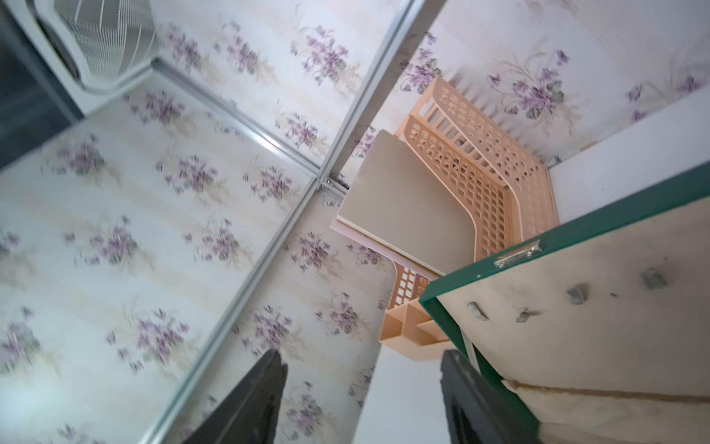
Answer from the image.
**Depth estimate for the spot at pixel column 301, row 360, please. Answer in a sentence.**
The z-distance from the camera to the spot at pixel column 301, row 360 is 64.5 cm.

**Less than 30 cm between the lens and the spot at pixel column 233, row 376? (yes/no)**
No.

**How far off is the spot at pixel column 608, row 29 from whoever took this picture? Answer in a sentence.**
The image puts the spot at pixel column 608, row 29 at a depth of 35.4 cm.

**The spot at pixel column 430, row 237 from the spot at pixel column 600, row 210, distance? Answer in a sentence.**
The distance separating the spot at pixel column 430, row 237 and the spot at pixel column 600, row 210 is roughly 28.5 cm.

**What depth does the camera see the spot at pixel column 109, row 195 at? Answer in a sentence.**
The range from the camera to the spot at pixel column 109, row 195 is 59.5 cm.

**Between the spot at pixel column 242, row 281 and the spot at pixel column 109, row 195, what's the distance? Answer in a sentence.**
The estimated distance from the spot at pixel column 109, row 195 to the spot at pixel column 242, row 281 is 36.3 cm.

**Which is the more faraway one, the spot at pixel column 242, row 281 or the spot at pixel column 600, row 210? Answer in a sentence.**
In this photo, of the spot at pixel column 242, row 281 and the spot at pixel column 600, row 210, the more distant one is the spot at pixel column 242, row 281.

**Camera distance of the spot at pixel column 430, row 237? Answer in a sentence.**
The spot at pixel column 430, row 237 has a depth from the camera of 42.7 cm.

